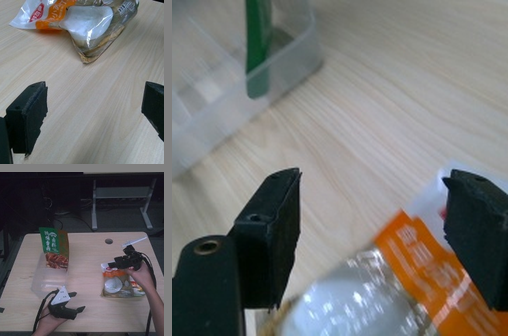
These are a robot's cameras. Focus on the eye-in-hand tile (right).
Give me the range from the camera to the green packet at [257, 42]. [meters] 0.266
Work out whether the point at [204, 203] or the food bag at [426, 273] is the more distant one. point at [204, 203]
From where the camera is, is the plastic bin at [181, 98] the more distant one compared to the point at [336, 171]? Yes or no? Yes.
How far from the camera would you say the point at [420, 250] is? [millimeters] 197
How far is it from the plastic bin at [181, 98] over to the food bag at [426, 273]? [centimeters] 34.7
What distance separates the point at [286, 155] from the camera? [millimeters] 290
